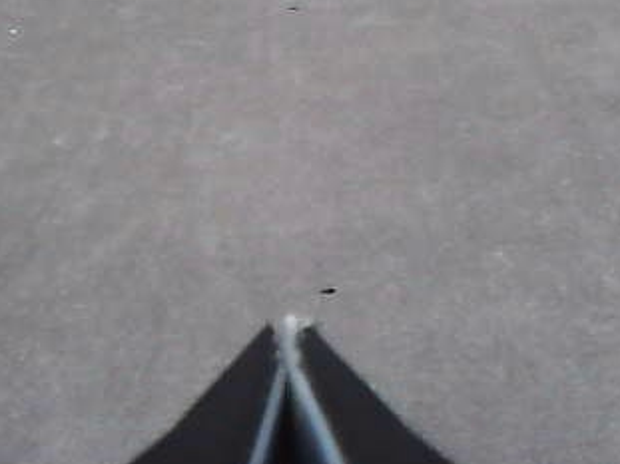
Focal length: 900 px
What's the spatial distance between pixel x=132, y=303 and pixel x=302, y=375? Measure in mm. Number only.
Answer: 205
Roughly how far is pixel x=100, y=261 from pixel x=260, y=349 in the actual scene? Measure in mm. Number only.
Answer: 218
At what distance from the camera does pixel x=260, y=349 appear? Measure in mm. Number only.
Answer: 117
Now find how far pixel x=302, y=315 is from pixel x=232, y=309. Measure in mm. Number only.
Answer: 24
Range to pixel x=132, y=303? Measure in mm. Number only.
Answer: 308
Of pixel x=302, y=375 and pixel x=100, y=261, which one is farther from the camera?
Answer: pixel x=100, y=261
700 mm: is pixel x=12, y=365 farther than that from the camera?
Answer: No.
